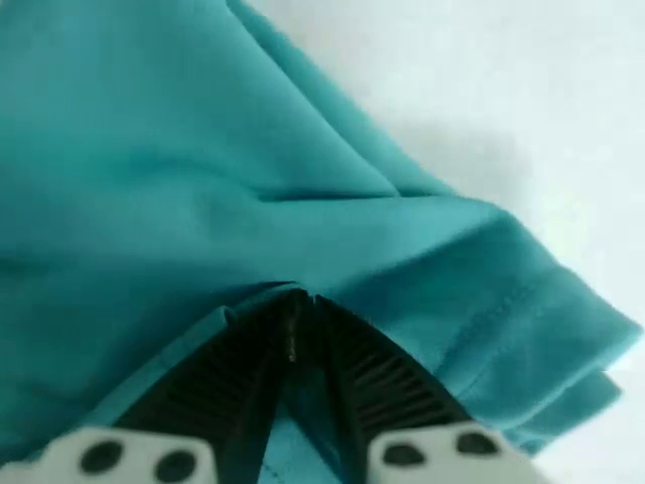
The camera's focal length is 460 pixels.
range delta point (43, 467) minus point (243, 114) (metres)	-0.055
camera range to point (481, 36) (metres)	0.129
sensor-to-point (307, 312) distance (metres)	0.129
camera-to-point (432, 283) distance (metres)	0.135
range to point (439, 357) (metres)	0.136
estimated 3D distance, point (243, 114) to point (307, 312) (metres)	0.057
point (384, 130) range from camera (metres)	0.133
